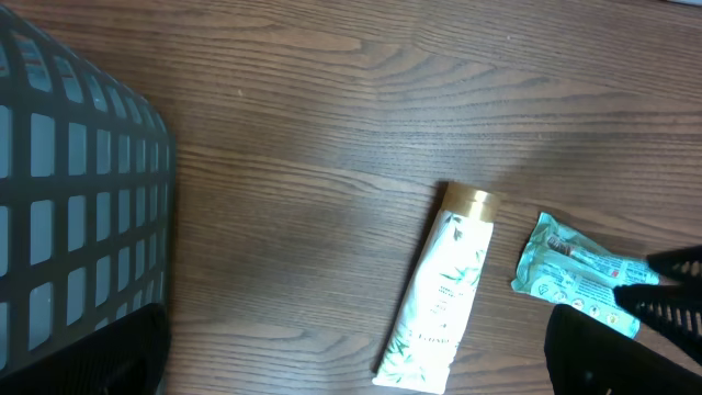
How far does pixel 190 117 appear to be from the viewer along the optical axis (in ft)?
1.075

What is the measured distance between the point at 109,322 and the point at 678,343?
347 millimetres

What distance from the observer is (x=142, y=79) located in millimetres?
323

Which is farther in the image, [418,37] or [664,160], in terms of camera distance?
[664,160]

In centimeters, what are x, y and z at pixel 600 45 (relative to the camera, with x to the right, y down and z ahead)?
(24.2, -14.9, 34.4)

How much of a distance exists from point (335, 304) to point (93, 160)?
9.35 inches

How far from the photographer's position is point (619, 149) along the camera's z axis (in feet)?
1.157

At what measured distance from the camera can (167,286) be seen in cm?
32.5

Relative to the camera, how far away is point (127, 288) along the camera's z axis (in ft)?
0.763

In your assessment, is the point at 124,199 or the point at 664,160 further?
the point at 664,160

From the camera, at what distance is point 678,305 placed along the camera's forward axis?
0.213m

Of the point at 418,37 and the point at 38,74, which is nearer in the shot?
the point at 38,74

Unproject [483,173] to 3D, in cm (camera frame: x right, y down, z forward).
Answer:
(12.7, -2.4, 34.7)

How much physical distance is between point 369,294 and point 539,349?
18.7 centimetres

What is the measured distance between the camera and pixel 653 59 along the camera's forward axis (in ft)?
1.140

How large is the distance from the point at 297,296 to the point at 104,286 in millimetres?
175

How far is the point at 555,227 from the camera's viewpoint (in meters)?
0.353
